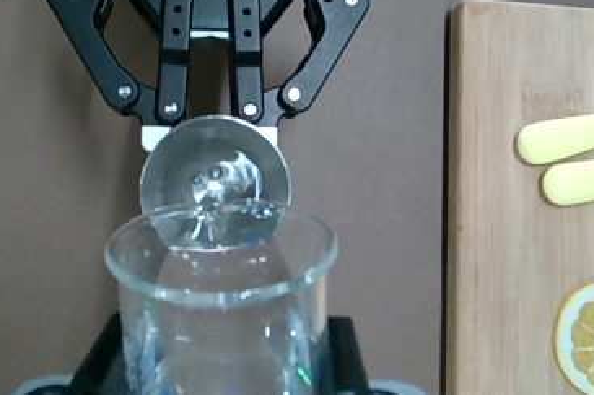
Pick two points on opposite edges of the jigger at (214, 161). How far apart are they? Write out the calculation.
True span ≈ 4.7 cm
Edge pixels: (143, 166), (282, 157)
Apparent span = √((282 − 143)² + (166 − 157)²) = 139 px
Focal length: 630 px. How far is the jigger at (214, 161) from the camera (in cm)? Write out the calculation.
Distance = focal length × true span ÷ apparent span = 630 × 4.7 ÷ 139 = 21.3 cm
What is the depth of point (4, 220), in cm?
32.5
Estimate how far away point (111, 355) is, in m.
0.136
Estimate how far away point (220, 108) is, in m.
0.344
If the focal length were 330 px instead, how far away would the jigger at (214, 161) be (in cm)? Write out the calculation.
Distance = focal length × true span ÷ apparent span = 330 × 4.7 ÷ 139 = 11.2 cm
